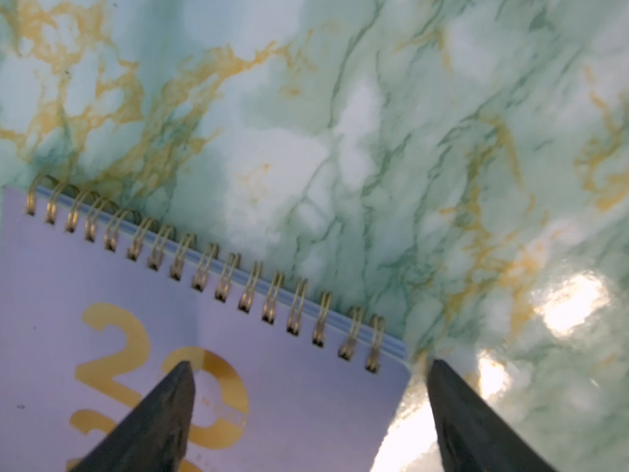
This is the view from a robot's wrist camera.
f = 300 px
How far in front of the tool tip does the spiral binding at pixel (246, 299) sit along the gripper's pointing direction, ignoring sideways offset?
Around 0.5 inches
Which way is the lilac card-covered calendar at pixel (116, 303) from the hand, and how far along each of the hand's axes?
Left: 2.6 inches, up: 0.5 inches, forward: 0.6 inches
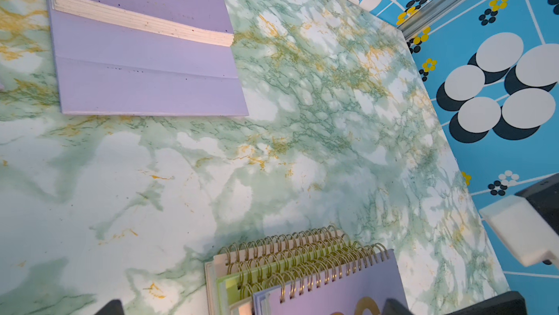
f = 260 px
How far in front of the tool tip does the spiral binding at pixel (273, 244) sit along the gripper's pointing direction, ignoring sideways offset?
Around 4.1 inches
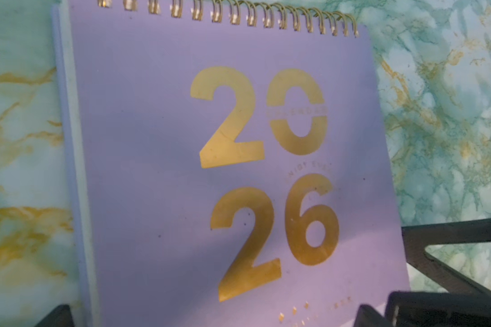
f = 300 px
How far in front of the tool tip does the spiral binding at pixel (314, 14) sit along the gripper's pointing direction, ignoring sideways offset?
Around 4.2 inches
